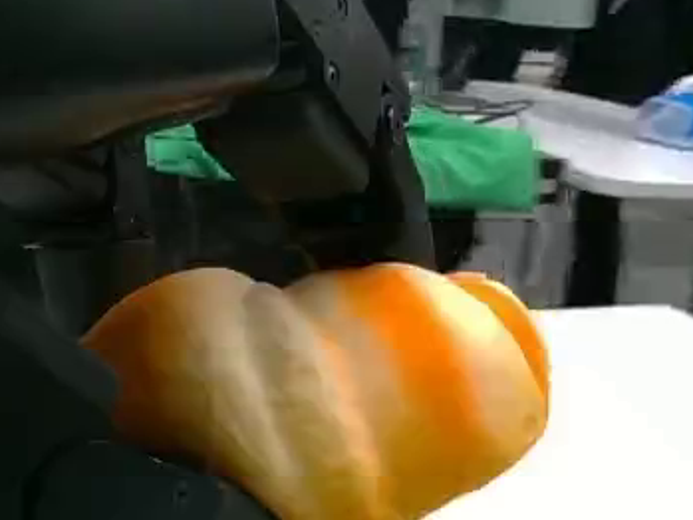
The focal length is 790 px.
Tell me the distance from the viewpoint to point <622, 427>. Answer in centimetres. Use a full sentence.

The camera sees point <622, 427> at a depth of 43.1 centimetres.

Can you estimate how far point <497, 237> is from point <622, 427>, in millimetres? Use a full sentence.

The Euclidean distance from point <622, 427> to point <497, 237> measures 339 millimetres.

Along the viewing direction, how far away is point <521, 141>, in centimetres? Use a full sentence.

The camera sees point <521, 141> at a depth of 74.1 centimetres.

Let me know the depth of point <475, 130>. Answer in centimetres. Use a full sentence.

Point <475, 130> is at a depth of 75.0 centimetres.

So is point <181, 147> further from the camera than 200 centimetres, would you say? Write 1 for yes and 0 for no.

0

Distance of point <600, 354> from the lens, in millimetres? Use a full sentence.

The estimated depth of point <600, 354> from the camera is 529 millimetres.

